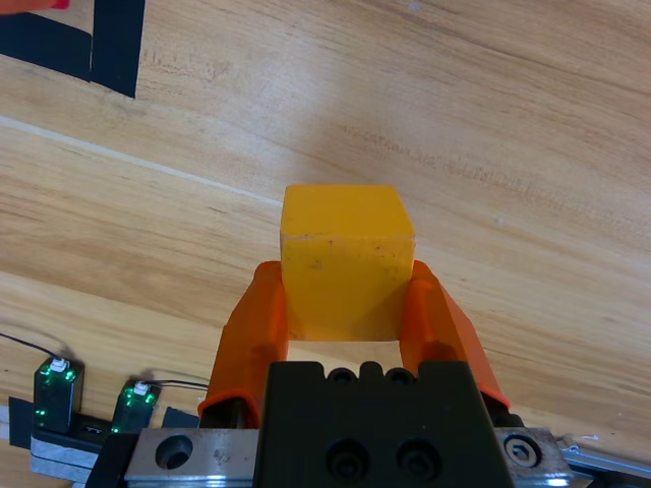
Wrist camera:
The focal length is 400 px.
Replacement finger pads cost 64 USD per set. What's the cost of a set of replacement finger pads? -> A set costs 64 USD.
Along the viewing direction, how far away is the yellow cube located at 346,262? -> 12.4 cm
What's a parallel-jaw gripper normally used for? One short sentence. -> It's used to grasp, hold and release objects.
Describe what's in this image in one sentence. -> A gripper with orange fingers holds a yellow block over a light wood-grain surface, with black tape at the upper left and small devices with green lights at the lower left.
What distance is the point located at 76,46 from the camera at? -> 17.0 cm
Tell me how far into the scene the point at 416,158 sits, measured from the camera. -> 19.1 cm
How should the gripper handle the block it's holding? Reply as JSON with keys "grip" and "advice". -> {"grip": "two opposite sides", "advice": "Keep a steady, moderate squeeze and lower it flat onto the surface before opening the fingers."}
